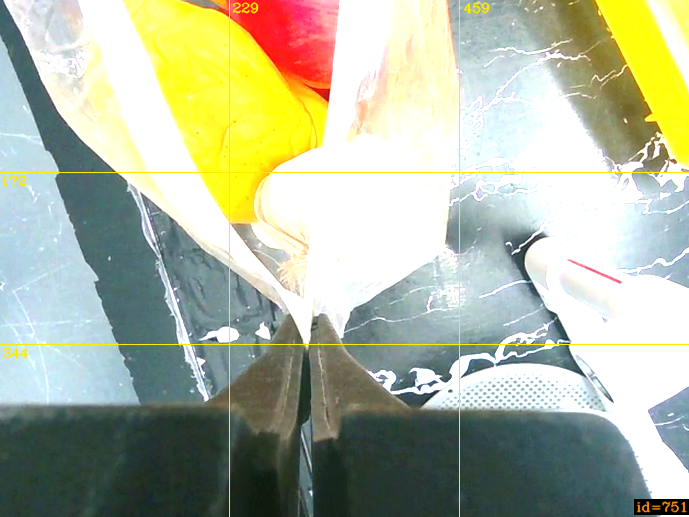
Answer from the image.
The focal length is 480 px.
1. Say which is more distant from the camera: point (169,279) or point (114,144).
Point (169,279) is farther.
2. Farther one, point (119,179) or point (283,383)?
Point (119,179), I'd say.
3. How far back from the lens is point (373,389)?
The depth is 8.9 cm.
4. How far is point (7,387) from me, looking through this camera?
Depth: 36.6 cm.
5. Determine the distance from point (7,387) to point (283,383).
My estimate is 39.1 cm.
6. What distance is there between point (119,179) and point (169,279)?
It's about 8.1 cm.
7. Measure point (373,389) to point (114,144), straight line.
About 9.4 cm, straight-line.
